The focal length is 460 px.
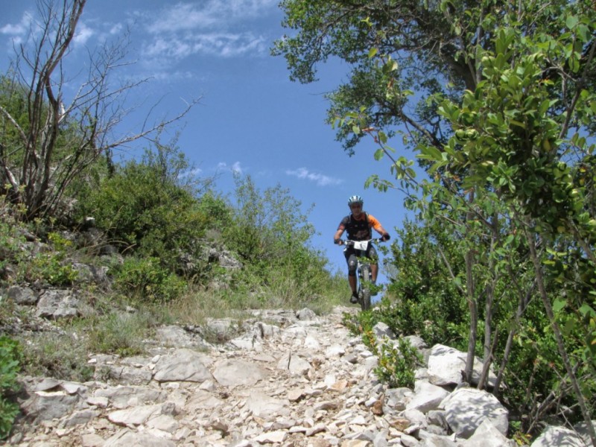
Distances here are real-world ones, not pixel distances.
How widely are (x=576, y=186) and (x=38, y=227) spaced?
728 cm

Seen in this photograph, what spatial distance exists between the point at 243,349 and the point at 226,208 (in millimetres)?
10188

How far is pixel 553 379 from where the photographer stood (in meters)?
3.60

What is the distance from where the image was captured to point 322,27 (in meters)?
12.2

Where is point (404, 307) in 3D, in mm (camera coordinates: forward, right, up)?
(5664, 1312, -1029)

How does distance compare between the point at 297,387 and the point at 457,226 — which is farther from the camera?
the point at 297,387

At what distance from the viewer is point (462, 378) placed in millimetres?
3902

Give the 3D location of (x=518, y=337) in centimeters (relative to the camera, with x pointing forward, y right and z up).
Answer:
(290, 139, -72)

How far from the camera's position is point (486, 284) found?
136 inches

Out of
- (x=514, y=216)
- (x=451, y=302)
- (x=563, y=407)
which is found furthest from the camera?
(x=451, y=302)

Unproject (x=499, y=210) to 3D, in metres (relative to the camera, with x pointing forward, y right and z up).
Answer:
(2.68, 1.17, 0.08)

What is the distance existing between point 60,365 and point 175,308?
95.4 inches

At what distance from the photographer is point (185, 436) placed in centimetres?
347

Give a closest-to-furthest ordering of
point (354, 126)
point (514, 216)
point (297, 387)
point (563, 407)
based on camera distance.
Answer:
point (514, 216) → point (354, 126) → point (563, 407) → point (297, 387)

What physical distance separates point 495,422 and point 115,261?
6031mm

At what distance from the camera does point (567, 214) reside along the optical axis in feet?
6.09

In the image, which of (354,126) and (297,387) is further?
(297,387)

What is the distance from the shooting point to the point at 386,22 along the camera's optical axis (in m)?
11.8

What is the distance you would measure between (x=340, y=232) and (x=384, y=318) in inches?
92.8

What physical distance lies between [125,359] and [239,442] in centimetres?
194

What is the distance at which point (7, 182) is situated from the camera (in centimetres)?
750

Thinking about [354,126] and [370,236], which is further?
[370,236]

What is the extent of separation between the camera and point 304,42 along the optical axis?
41.7ft
